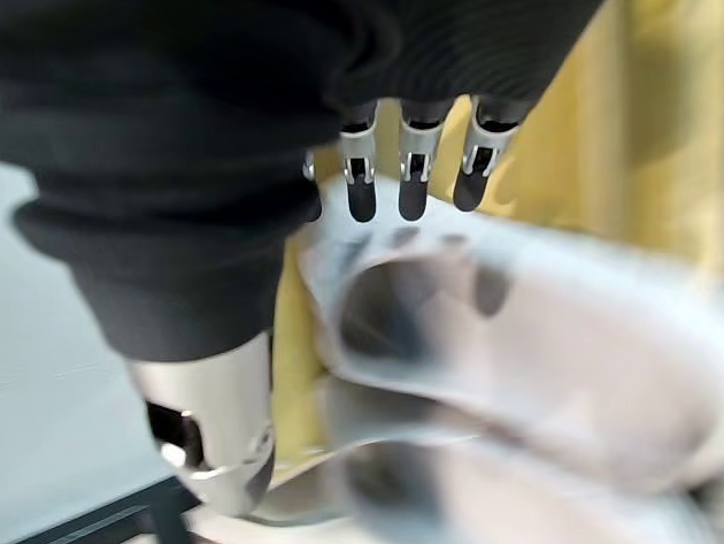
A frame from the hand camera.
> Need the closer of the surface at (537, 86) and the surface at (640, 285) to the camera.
the surface at (537, 86)
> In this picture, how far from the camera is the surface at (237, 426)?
6.2 centimeters
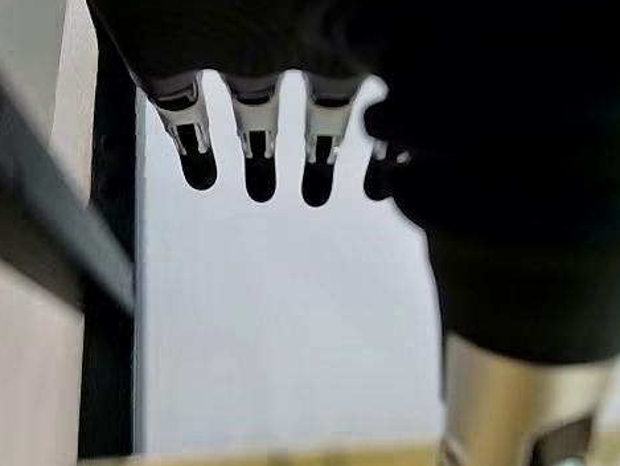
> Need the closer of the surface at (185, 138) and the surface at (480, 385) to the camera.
the surface at (480, 385)
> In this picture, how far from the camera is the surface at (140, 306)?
19.5 centimeters
